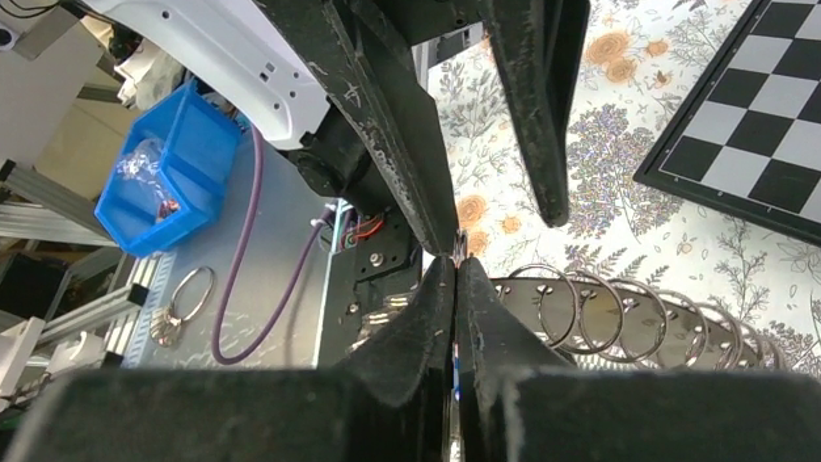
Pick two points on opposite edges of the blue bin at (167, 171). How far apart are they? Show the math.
Physical size: about 24.9 cm
Edge pixels: (108, 232), (231, 119)
Apparent size = sqrt((231 - 108)^2 + (232 - 119)^2) = 167 px
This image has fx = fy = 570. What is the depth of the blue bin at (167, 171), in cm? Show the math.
Distance from the camera = focal length * physical size / apparent size = 570 * 24.9 / 167 = 85.0 cm
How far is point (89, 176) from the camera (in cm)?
276.3
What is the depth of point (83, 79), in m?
2.379
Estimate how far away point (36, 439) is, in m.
0.031
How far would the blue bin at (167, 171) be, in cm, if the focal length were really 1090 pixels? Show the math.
Distance from the camera = focal length * physical size / apparent size = 1090 * 24.9 / 167 = 162.5 cm
